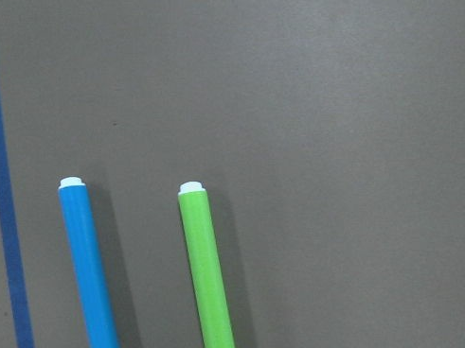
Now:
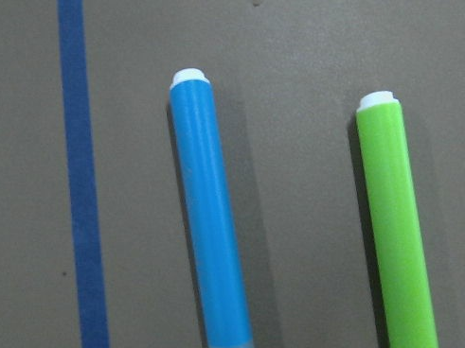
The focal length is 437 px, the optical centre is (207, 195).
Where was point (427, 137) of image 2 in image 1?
[233, 207]
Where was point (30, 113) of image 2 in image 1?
out of view
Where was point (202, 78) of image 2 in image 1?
[77, 182]
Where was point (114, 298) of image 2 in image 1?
[37, 328]
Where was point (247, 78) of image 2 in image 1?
[113, 176]
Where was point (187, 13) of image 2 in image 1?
[72, 134]
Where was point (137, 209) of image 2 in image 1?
[48, 269]
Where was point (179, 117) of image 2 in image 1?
[64, 211]
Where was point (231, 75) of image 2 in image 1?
[102, 175]
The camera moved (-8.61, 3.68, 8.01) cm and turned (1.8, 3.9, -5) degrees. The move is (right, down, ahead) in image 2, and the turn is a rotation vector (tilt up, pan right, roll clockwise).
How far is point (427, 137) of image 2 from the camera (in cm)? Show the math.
Match in image 1: (233, 207)
Lens distortion: small
Corrected for the turn = (233, 207) rotated by (-1.8, -3.9, 5) degrees = (202, 222)
Disparity in x = 202 - 427 = -225 px
Pixels from centre = 202 - 207 = -5 px
Depth = (focal length · move right - pixels from centre · move ahead) / disparity = (437 · (-8.61) - (-5) · 8.01) / (-225) = (-3762.57 - (-40.05)) / (-225) = -3722.52 / (-225) = 16.5 cm
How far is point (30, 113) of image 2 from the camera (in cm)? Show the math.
Match in image 1: out of view, so can't triangulate
Depth by eye ≈ 16.9 cm
